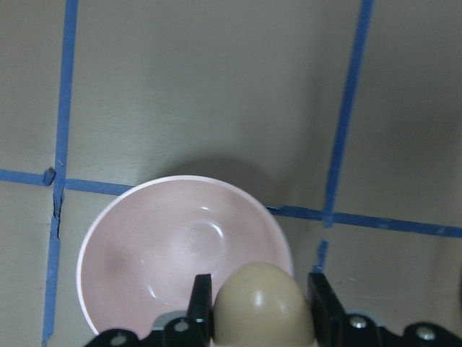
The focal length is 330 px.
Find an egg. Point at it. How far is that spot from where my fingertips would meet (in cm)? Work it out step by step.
Where the fingertips would meet: pixel (258, 295), depth ≈ 16.0 cm
Egg: pixel (260, 307), depth ≈ 12.9 cm
Forward = object depth - fingertip depth = 12.9 - 16.0 = -3.1 cm
Right of the fingertips ≈ -0.2 cm
Down from the fingertips ≈ -0.6 cm
Straight-line distance = sqrt(forward^2 + right^2 + down^2) = sqrt((-3.1)^2 + (-0.2)^2 + (-0.6)^2) = 3.2 cm
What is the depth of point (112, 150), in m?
0.289
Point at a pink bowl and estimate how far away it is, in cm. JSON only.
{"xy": [175, 228], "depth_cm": 28.9}
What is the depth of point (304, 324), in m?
0.133
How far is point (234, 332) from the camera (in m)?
0.128
